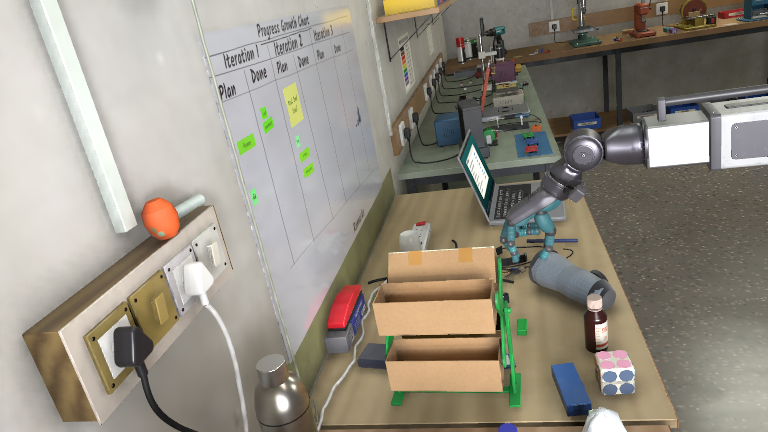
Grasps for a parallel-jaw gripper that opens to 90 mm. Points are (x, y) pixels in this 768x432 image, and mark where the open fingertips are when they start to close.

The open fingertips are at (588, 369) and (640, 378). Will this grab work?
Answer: Yes

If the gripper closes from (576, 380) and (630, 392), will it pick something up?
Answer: No

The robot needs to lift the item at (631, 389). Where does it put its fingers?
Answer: [[591, 376], [637, 373]]

